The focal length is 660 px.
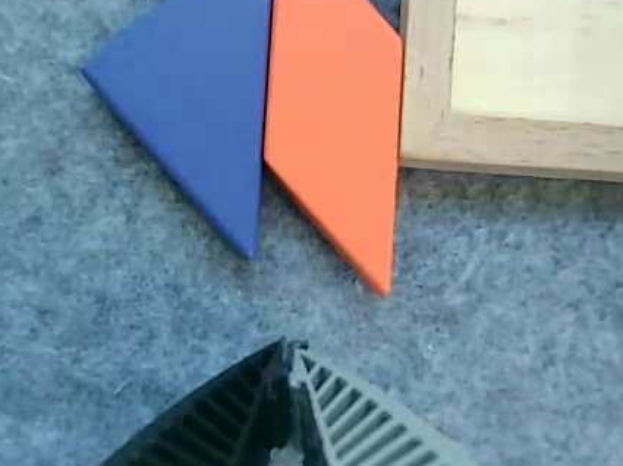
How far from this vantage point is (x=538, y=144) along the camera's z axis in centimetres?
12.5

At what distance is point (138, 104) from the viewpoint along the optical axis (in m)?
0.120

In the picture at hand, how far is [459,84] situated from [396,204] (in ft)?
0.086

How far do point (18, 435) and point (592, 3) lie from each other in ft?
0.458

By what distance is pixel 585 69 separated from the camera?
5.25 inches

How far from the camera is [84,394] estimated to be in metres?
0.125

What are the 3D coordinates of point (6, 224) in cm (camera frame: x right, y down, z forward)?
(-5.7, -0.1, 12.7)

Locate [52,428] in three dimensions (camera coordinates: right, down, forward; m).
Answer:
(-0.049, 0.037, 0.124)

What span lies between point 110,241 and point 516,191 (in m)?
0.080

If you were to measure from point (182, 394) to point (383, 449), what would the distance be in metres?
0.049

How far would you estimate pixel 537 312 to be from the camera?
0.431 feet

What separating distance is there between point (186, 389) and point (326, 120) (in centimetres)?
5.7

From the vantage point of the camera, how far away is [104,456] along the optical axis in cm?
12.3

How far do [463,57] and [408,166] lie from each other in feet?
0.081

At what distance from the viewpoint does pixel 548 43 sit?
0.438 feet

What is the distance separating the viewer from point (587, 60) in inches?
5.26

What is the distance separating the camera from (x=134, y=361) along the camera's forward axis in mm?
126

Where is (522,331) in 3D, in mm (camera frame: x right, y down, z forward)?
(42, 20, 131)
